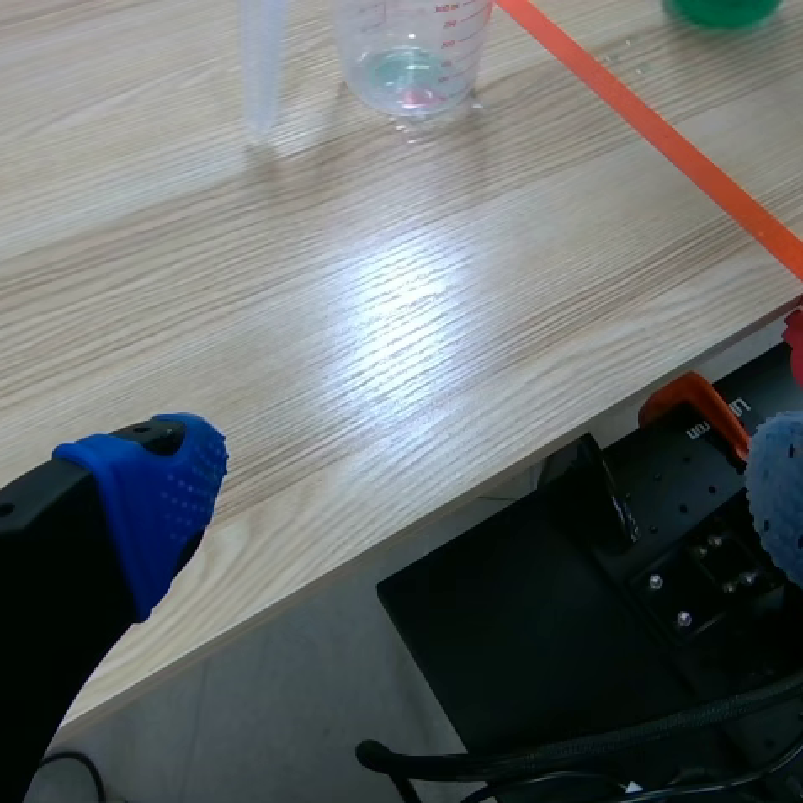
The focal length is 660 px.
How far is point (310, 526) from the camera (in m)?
0.248
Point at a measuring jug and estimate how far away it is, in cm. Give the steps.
Location: (408, 51)
Edges: (340, 58), (478, 58)
Span in pixels = 478 - 340 = 138 px
Real span: about 7.1 cm
Depth = focal length * real span / span in pixels = 660 * 7.1 / 138 = 34.0 cm
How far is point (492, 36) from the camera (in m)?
0.395
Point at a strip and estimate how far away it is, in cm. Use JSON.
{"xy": [701, 169], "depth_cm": 35.0}
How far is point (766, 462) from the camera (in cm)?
10.6
